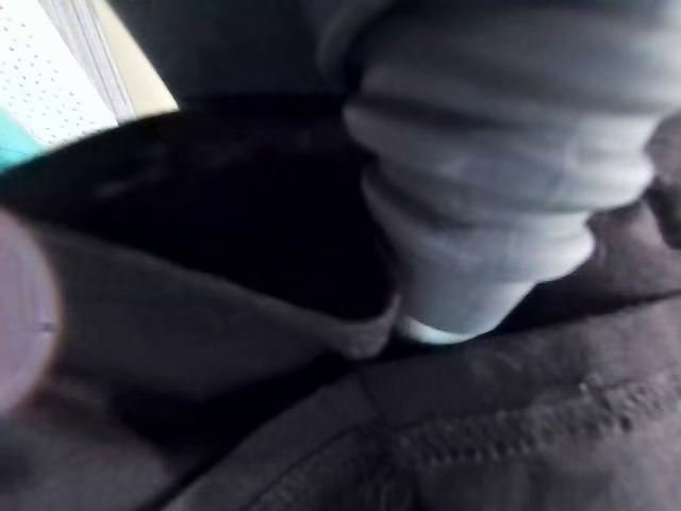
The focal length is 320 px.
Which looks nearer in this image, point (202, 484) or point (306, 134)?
point (202, 484)

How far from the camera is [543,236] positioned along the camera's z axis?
0.211ft

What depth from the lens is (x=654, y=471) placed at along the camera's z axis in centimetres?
7.1

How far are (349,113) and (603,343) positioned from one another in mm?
77

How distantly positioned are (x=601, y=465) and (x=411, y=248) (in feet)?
0.195

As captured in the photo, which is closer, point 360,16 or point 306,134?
point 360,16

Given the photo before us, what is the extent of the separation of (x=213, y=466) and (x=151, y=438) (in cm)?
1.6

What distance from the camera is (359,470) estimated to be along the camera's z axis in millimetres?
66

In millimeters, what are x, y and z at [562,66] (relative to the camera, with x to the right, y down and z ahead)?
(32, -29, 48)

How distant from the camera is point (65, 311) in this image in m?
0.079

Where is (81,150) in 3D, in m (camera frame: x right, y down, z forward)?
(-0.078, -0.033, 0.094)

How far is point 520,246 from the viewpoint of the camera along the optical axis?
0.214 feet

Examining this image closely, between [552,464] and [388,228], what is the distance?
6.0 centimetres

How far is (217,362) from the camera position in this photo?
0.075m

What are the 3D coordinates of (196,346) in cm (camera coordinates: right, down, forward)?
(-3.5, 1.9, 7.4)

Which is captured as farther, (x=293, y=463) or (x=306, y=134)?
(x=306, y=134)

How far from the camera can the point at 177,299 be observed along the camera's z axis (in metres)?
0.074

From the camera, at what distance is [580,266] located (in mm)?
75

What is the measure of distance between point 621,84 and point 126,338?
0.106 meters

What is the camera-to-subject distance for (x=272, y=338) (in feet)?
0.241

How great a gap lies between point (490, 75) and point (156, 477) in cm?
10.1
